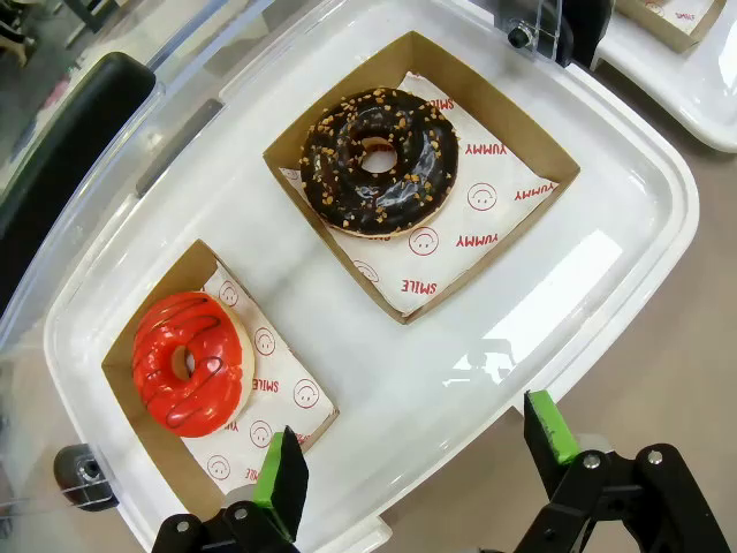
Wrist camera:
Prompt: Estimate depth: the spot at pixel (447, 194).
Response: The range from the camera to the spot at pixel (447, 194) is 8.8 in.

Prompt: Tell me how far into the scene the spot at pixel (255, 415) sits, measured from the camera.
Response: From where the picture was taken, the spot at pixel (255, 415) is about 9.8 in away.

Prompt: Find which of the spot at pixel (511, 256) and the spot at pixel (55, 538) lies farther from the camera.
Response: Of the spot at pixel (511, 256) and the spot at pixel (55, 538), the more remote from the camera is the spot at pixel (55, 538).

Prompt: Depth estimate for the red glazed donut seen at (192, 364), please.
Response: The depth of the red glazed donut seen at (192, 364) is 9.5 in.

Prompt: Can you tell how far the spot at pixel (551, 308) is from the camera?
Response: The depth of the spot at pixel (551, 308) is 8.8 in.

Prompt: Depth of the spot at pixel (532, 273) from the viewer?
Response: Along the camera's viewing axis, the spot at pixel (532, 273) is 8.9 in out.

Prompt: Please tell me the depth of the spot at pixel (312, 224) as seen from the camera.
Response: Along the camera's viewing axis, the spot at pixel (312, 224) is 9.3 in out.

